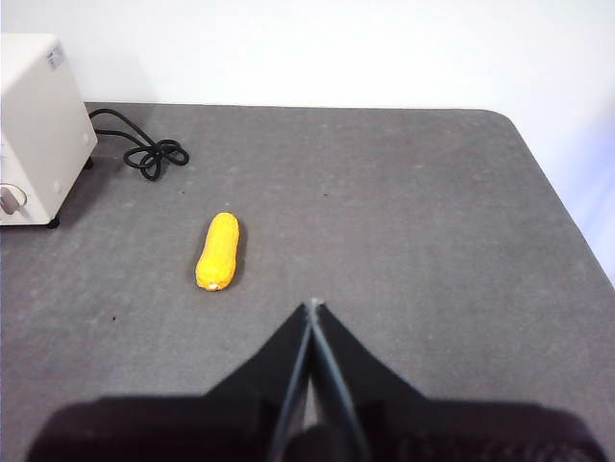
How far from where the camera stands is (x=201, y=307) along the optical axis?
51.8 cm

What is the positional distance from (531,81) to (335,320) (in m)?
0.894

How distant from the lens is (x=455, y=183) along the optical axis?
2.338 ft

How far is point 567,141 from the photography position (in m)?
0.938

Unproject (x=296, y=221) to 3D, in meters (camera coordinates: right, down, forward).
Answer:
(-0.027, -0.011, 0.633)

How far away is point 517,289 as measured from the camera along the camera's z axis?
55.3 centimetres

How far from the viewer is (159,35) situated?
777 millimetres

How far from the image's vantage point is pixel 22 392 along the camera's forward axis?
17.16 inches

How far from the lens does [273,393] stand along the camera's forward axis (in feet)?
0.261

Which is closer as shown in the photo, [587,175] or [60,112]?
[60,112]

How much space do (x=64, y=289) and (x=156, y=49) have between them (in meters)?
0.482

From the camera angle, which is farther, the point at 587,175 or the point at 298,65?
the point at 587,175

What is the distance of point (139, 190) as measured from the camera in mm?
671

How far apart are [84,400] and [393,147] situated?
1.973 ft

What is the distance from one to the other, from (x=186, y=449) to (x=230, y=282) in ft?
1.655

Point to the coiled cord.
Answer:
(144, 150)

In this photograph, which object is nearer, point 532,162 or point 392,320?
point 392,320

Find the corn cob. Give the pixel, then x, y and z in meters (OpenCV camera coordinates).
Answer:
(218, 251), at (-0.119, 0.028, 0.535)

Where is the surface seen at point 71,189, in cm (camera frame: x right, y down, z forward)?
(-37.2, -6.2, 66.5)
